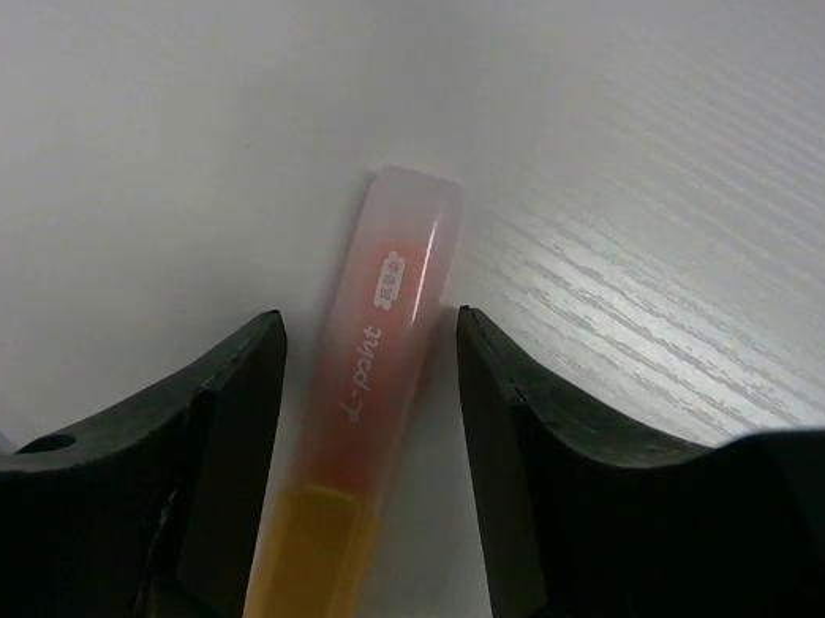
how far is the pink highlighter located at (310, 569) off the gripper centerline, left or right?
1.2 centimeters left

